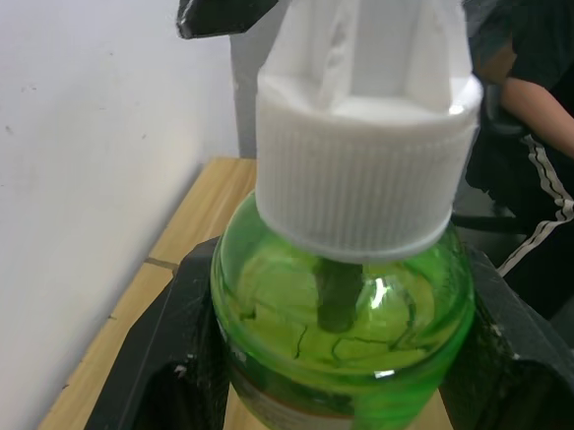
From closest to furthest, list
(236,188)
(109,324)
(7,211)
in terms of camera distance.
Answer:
(7,211)
(109,324)
(236,188)

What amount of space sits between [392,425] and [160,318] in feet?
0.14

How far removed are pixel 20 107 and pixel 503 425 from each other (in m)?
0.29

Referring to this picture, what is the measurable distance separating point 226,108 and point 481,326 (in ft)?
2.09

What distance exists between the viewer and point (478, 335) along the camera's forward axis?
0.206 ft

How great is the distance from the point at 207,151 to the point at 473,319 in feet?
1.79

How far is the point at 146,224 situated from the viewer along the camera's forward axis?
0.42 metres

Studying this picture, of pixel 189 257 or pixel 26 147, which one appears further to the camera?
pixel 26 147

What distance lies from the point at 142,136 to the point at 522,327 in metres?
0.39

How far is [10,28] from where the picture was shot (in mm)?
234

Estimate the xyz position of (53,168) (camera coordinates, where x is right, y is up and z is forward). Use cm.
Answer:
(-16.4, 3.3, 27.6)

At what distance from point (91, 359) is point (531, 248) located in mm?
860

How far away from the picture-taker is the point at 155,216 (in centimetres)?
43.6

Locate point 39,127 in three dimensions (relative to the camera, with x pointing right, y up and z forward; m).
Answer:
(-0.165, 0.059, 0.261)

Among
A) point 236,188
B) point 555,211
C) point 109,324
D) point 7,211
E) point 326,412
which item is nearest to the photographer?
point 326,412

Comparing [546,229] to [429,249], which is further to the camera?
[546,229]

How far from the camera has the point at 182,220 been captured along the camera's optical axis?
1.534 ft

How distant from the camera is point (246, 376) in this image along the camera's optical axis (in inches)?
2.48

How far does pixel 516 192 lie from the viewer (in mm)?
851

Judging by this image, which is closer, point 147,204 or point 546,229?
point 147,204

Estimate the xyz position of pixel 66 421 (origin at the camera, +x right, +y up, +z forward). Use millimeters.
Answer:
(-155, -145, 277)

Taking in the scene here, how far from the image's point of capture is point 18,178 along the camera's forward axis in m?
0.25

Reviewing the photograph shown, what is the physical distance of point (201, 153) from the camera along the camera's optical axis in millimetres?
554
